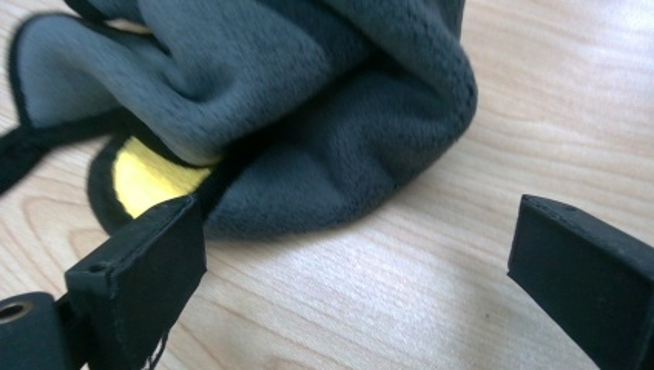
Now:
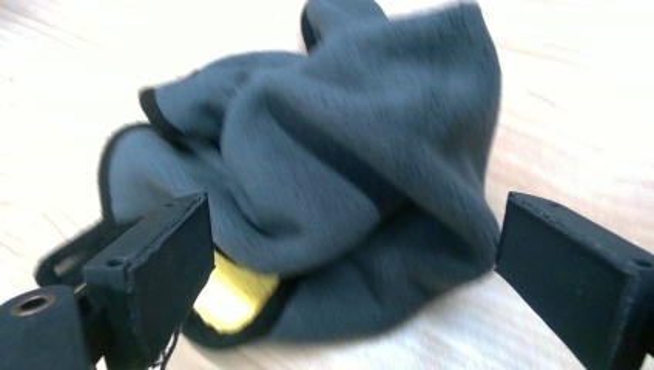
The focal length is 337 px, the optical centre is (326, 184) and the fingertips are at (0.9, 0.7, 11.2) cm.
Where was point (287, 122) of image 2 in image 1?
out of view
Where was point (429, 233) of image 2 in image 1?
[394, 92]
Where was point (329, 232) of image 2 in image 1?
[267, 79]
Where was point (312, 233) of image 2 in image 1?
[246, 82]
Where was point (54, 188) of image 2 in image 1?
out of view
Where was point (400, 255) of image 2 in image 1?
[360, 125]
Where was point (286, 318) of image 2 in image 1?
[227, 203]
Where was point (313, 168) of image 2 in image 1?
[246, 5]
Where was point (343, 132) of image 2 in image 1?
out of view
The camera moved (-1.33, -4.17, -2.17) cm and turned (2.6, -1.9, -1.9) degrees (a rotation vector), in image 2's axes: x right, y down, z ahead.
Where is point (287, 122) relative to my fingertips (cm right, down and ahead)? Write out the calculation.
Same point in image 1: out of view, so can't triangulate
Depth ≈ 11.2 cm
Right of the camera = (x - centre x) * depth / focal length = (287 - 326) * 11.2 / 337 = -1.3 cm
Down from the camera = (y - centre y) * depth / focal length = (122 - 184) * 11.2 / 337 = -2.1 cm
Offset = (right, down, depth) - fingertips = (-1.3, -2.1, 11.2) - (0.9, 0.7, 11.2) = (-2.2, -2.8, 0.0) cm
Is that point where the fingertips would close? no
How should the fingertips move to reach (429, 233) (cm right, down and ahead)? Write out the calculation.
Same point in image 1: (394, 92)
Lens distortion: small
With the camera's turn undone = (394, 92) rotated by (-2.6, 1.9, 1.9) degrees = (408, 110)
Parallax in y = 110 - 233 = -123 px
Pixels from centre = 110 - 184 = -74 px
Depth = (focal length * move down - pixels from centre * move ahead) / parallax = (337 * (-4.17) - (-74) * (-2.17)) / (-123) = (-1405.29 - 160.58) / (-123) = -1565.87 / (-123) = 12.7 cm
Right of the camera = (x - centre x) * depth / focal length = (429 - 326) * 12.7 / 337 = 3.9 cm
Down from the camera = (y - centre y) * depth / focal length = (233 - 184) * 12.7 / 337 = 1.8 cm
Offset = (right, down, depth) - fingertips = (3.9, 1.8, 12.7) - (0.9, 0.7, 11.2) = (3.0, 1.1, 1.5) cm
Is that point where the fingertips would close? maybe
